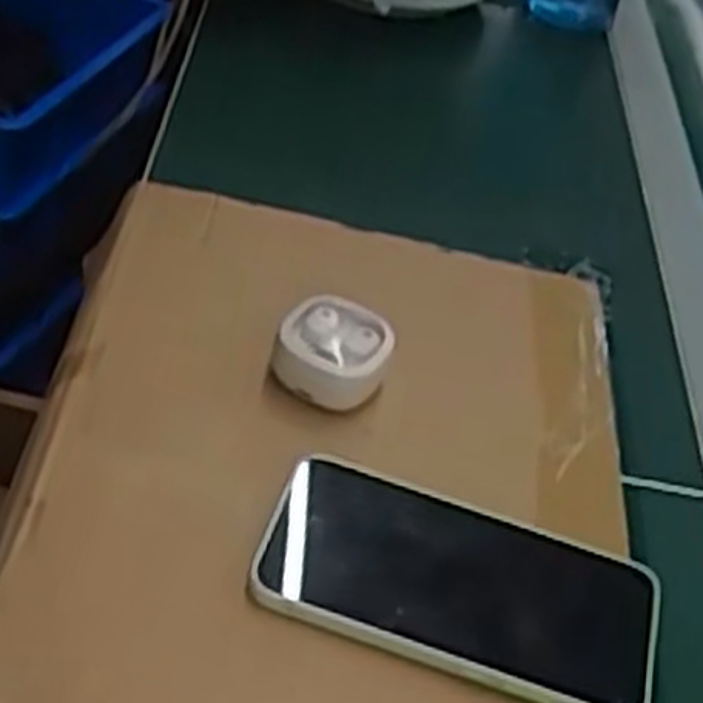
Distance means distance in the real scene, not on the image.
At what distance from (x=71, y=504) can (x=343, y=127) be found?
0.499 metres

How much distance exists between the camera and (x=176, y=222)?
0.664 metres

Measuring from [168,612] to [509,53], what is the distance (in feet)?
1.778

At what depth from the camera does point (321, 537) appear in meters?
0.505

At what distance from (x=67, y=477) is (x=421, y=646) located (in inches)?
6.19

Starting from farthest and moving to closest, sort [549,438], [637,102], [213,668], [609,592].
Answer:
[637,102] → [549,438] → [609,592] → [213,668]

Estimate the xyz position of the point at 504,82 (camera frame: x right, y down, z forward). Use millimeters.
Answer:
(110, -193, 867)

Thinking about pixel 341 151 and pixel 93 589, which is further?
pixel 341 151

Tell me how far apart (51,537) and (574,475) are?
229mm

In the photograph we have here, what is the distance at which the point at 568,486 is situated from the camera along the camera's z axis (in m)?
0.557

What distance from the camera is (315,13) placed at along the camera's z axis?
846 millimetres

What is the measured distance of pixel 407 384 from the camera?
23.45 inches

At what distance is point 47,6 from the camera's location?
116.6 centimetres

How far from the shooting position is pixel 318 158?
0.963 meters

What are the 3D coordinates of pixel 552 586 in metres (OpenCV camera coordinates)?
(0.081, 0.094, 0.500)

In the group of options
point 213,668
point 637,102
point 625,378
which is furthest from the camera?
point 637,102

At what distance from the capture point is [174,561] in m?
0.482

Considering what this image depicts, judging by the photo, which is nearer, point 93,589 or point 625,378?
point 93,589

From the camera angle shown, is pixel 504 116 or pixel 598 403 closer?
pixel 598 403

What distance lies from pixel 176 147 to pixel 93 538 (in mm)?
560

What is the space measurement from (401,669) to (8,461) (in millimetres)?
690

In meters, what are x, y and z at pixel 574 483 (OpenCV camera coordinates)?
(0.101, 0.059, 0.558)

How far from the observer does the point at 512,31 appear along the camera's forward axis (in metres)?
0.887
